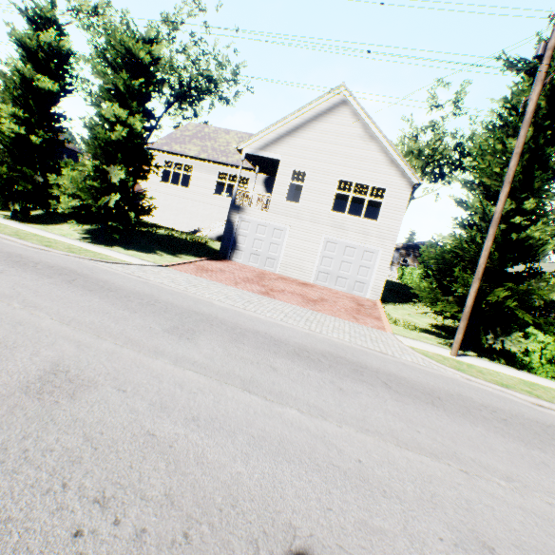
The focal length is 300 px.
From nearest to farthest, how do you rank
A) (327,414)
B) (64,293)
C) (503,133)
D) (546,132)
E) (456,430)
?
(327,414) < (456,430) < (64,293) < (546,132) < (503,133)

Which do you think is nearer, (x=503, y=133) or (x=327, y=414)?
(x=327, y=414)

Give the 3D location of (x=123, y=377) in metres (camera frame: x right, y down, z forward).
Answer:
(-2.07, 1.34, 4.10)

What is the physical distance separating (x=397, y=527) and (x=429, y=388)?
4465mm

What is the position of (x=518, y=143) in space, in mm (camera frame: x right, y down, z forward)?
(7506, -4198, 9386)

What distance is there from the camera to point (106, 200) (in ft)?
47.4

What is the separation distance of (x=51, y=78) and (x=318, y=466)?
21.7 meters

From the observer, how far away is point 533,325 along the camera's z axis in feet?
35.4

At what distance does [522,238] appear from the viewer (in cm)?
1030

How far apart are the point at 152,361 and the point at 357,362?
4583mm

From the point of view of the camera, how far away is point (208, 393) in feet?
13.9

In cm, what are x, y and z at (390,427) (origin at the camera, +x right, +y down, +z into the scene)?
(168, 224, 458)

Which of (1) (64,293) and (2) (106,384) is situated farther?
(1) (64,293)

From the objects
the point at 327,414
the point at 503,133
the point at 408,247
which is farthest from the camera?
the point at 408,247

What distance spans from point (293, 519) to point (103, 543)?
56.9 inches

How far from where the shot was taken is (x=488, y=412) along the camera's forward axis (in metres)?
6.13

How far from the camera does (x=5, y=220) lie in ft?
49.1

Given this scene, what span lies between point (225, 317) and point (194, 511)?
5723mm

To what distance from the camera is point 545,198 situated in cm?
1037

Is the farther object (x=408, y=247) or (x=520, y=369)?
(x=408, y=247)

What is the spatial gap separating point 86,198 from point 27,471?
14.0 m

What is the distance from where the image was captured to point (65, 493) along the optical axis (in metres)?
2.35

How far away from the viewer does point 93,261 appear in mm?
10856
